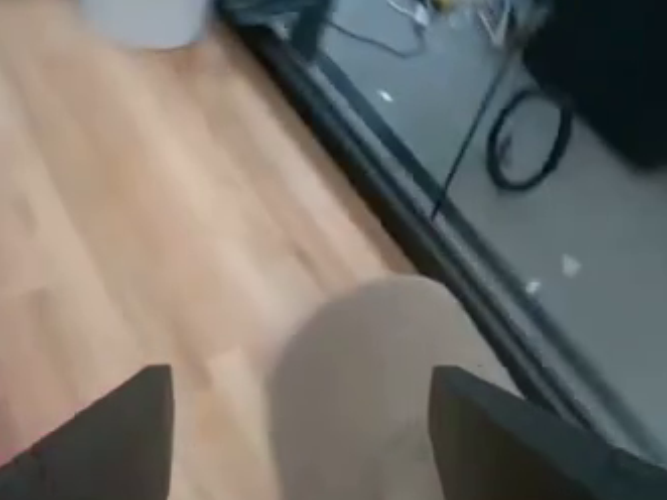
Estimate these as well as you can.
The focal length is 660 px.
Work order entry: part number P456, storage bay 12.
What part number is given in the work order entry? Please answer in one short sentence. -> The part number is P456.
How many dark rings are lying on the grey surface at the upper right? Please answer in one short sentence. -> There is one dark ring on the grey surface.
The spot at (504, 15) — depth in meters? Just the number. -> 2.76
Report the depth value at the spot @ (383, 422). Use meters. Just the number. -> 0.30
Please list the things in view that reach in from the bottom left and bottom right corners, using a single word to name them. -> Jaws
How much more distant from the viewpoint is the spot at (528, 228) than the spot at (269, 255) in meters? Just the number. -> 1.75
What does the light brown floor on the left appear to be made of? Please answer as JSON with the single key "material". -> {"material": "wood"}
